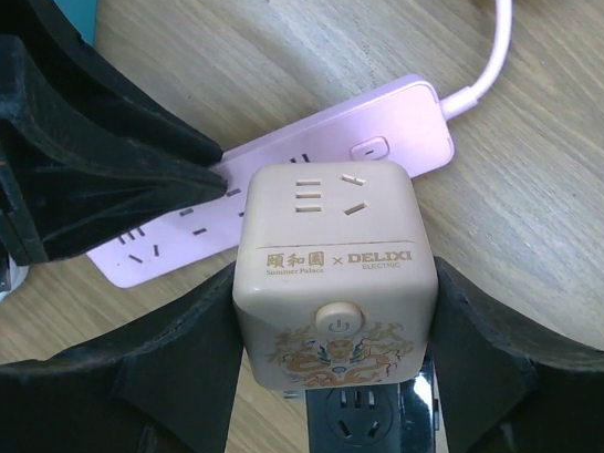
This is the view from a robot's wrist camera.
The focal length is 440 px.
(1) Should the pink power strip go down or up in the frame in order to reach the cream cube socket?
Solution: down
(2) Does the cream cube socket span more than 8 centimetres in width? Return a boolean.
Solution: false
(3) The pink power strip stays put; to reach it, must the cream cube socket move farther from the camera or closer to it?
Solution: farther
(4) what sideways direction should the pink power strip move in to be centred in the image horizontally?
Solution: left
